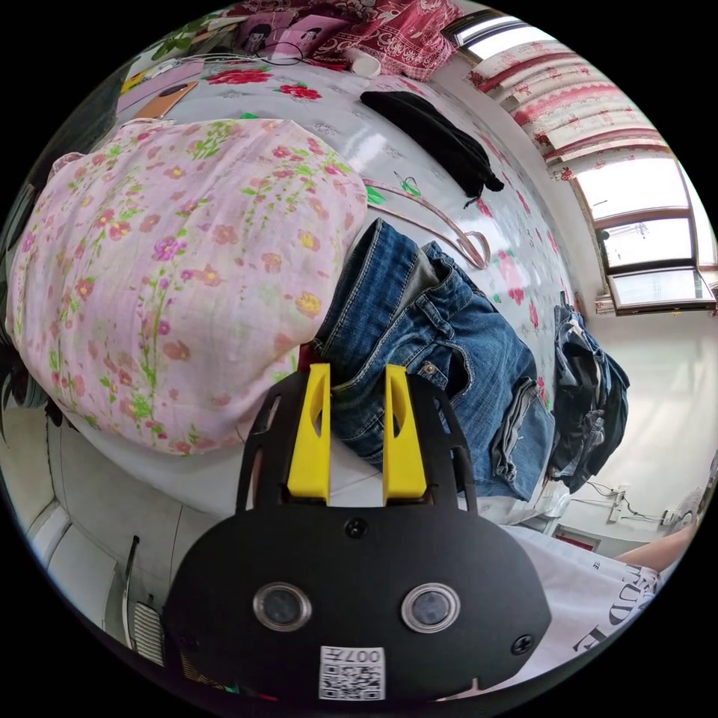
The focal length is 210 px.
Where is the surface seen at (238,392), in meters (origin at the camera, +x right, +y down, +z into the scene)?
(-0.079, 0.017, 0.123)

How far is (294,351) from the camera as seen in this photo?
0.160 m

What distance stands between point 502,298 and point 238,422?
0.558 meters

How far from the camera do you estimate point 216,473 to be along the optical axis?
0.156 m

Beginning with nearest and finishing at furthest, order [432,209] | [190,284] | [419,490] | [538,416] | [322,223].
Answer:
[419,490], [190,284], [322,223], [432,209], [538,416]

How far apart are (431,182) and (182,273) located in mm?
480

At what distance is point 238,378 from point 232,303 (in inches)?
1.76

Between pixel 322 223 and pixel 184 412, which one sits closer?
pixel 184 412

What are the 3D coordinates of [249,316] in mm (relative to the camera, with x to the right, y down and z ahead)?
(-63, -27, 108)

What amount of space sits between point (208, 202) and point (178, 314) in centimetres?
8.6

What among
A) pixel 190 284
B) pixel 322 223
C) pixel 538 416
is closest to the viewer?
pixel 190 284

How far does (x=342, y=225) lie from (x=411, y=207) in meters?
0.214

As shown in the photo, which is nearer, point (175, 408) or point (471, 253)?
point (175, 408)

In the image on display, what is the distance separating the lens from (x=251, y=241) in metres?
0.111

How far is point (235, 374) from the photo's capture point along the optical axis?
0.115 metres

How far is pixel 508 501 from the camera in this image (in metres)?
0.480

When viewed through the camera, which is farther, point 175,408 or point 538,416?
point 538,416

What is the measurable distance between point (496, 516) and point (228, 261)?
31.38 inches

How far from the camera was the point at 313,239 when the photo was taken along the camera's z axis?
0.134 m

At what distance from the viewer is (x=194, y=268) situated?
9.5 cm

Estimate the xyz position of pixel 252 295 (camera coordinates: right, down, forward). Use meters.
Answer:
(-0.063, -0.041, 0.109)

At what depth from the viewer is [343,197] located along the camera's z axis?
6.25 inches

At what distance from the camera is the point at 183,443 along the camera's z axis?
11.5 centimetres
